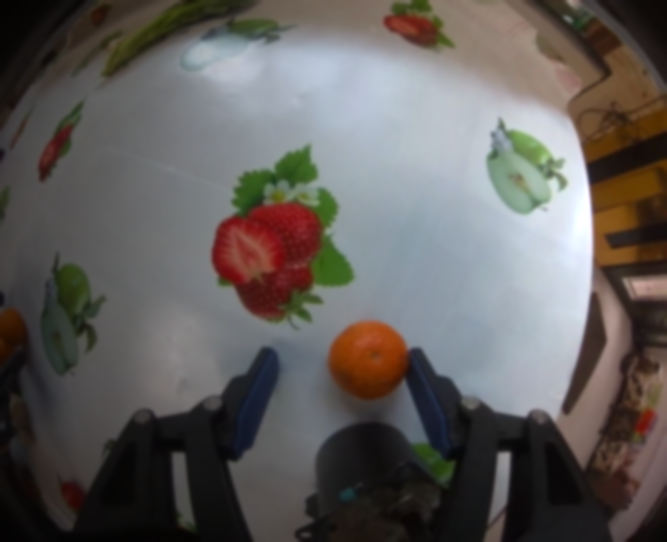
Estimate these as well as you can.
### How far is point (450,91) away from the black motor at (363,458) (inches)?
9.8

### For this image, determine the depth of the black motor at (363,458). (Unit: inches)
3.7

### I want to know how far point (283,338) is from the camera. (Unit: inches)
4.9

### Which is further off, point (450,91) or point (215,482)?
point (450,91)

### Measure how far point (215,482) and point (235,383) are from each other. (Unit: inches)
1.8

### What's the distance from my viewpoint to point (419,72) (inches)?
5.6

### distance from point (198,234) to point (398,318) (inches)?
4.5

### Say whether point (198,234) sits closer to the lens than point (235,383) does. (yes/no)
No

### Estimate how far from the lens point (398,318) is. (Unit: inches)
5.2

